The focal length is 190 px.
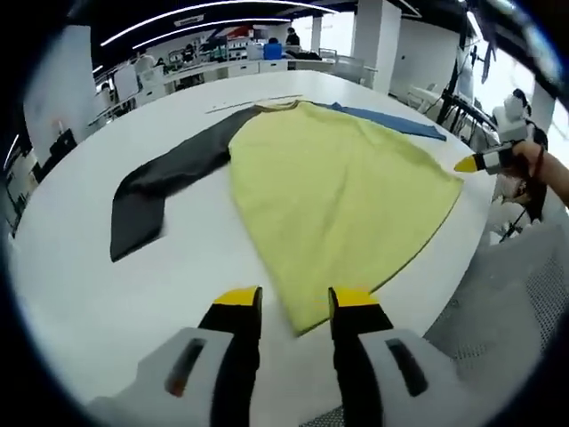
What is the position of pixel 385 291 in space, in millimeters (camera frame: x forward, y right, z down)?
(136, 79, 69)

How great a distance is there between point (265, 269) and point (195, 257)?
66 millimetres

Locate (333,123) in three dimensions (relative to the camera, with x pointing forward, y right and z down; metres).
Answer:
(0.333, 0.080, -0.169)

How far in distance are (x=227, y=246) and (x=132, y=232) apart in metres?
0.124

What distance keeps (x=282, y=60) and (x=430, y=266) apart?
2.602 meters

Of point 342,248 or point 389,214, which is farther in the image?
point 389,214

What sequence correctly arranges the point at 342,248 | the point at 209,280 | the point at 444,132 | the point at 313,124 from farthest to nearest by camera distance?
1. the point at 444,132
2. the point at 313,124
3. the point at 342,248
4. the point at 209,280

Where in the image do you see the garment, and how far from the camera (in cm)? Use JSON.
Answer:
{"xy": [333, 191], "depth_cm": 20.8}

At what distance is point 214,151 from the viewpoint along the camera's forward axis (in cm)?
24.8

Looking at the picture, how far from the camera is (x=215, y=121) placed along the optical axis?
0.347m

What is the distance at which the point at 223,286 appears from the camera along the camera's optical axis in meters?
0.135

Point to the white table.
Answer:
(80, 276)

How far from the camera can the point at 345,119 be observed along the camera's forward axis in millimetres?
331

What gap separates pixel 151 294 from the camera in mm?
119

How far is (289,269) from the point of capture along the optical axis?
0.147m

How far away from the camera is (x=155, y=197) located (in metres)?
0.194

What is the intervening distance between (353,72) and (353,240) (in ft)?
9.604

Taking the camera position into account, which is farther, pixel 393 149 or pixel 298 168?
pixel 393 149

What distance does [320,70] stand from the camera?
2372mm
